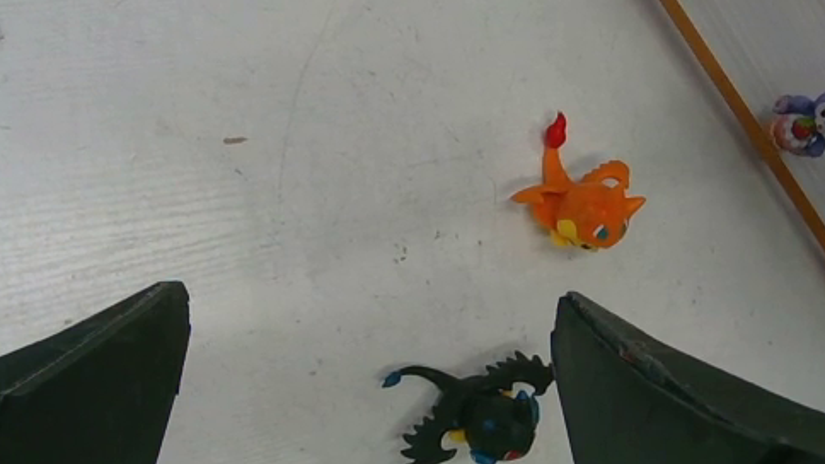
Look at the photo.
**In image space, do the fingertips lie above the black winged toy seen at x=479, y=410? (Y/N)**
Y

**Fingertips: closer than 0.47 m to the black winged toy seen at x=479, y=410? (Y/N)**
Y

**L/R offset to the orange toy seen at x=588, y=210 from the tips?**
right 0.111 m

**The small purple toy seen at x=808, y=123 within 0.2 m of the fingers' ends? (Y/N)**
N

